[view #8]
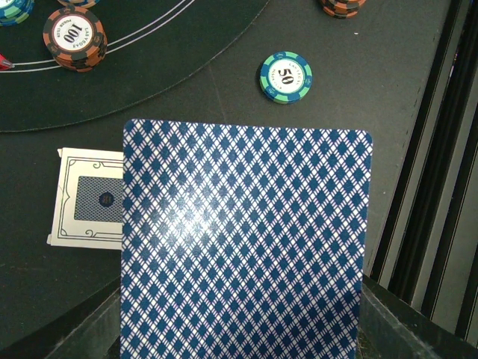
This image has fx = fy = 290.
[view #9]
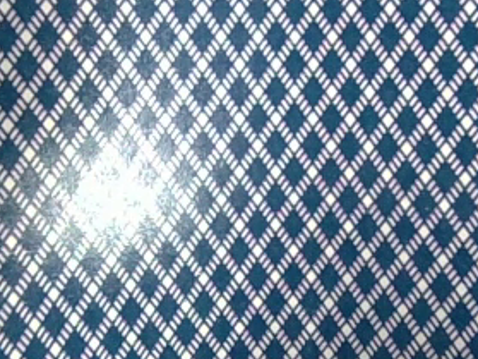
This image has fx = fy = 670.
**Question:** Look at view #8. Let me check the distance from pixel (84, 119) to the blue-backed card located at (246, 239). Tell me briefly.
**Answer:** ~19.2 cm

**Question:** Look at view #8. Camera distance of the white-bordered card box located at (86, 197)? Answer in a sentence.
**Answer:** It's 19.0 cm away.

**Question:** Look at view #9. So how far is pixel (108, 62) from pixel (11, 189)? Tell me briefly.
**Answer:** Somewhere around 1.6 cm.

